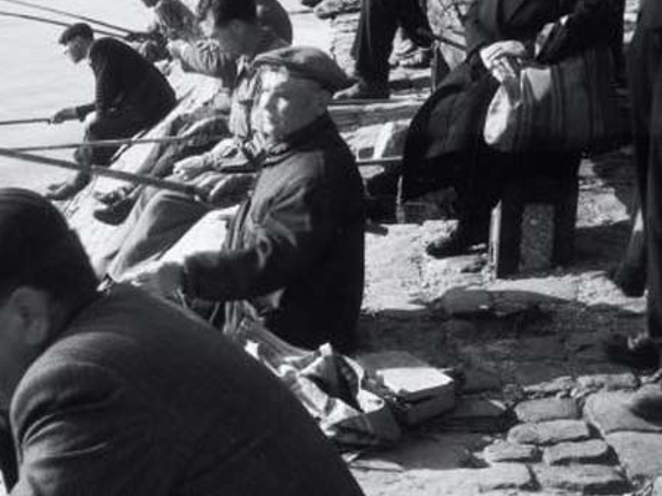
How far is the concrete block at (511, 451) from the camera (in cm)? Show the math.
Opposite edges: (482, 453), (540, 451)
Real span ≈ 16.7 cm
Apparent span = √((540 - 482)² + (453 - 451)²) = 58 px
Focal length ≈ 1560 px
Depth = focal length × real span / apparent span = 1560 × 16.7 / 58 = 449.2 cm
